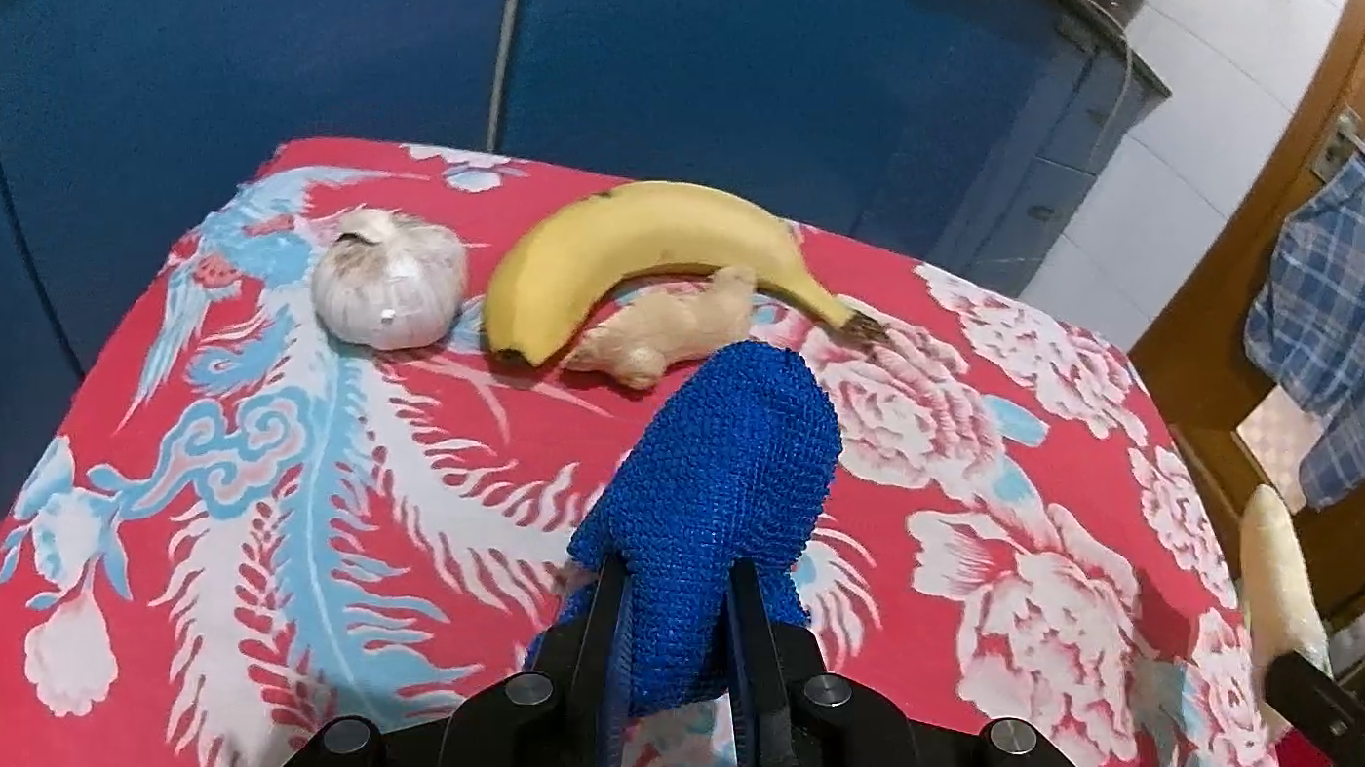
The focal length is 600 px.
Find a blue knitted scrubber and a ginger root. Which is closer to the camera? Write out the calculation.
Blue knitted scrubber: pixel (714, 503), depth ≈ 11.2 cm
Ginger root: pixel (670, 332), depth ≈ 20.1 cm
Comparison: 11.2 < 20.1
Answer: blue knitted scrubber
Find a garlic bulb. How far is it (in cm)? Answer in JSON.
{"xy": [392, 284], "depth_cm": 16.7}
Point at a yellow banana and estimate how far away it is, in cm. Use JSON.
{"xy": [641, 249], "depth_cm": 22.3}
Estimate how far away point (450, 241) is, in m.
0.187
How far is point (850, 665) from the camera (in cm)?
15.9
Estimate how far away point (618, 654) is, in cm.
9.1
